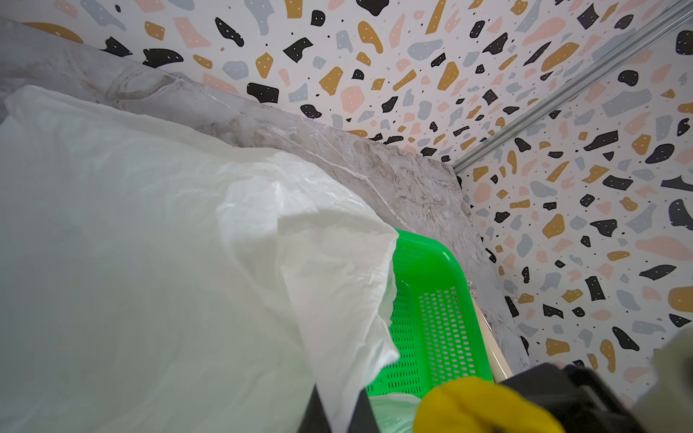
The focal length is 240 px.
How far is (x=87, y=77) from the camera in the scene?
295mm

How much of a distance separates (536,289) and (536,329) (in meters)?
0.10

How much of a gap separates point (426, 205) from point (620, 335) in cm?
51.6

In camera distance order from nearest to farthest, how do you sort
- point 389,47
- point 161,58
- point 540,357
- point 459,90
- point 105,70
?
point 105,70
point 161,58
point 389,47
point 459,90
point 540,357

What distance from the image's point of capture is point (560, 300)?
63.5 cm

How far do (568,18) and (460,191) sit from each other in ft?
1.34

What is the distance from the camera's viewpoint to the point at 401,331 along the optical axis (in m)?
0.38

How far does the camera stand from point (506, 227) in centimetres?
73.3

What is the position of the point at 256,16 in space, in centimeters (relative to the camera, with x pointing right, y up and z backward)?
(-12.2, 27.9, -34.3)

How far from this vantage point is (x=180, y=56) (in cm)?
36.3

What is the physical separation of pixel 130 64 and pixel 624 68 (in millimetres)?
962

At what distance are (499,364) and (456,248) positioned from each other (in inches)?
9.80

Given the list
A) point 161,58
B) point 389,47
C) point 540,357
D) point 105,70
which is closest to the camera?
point 105,70

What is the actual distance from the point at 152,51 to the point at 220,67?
87 millimetres

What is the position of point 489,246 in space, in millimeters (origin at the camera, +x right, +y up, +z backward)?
(468, -56, -768)

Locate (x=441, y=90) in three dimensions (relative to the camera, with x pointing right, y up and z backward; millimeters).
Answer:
(221, 286, -540)

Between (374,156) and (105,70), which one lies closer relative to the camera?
(105,70)

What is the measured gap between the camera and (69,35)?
311 mm

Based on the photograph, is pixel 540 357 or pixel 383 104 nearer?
pixel 383 104

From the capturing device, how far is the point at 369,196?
0.51 meters

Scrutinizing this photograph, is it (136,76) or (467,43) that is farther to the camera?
(467,43)

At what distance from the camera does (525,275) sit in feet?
2.28

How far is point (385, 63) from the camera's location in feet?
1.48
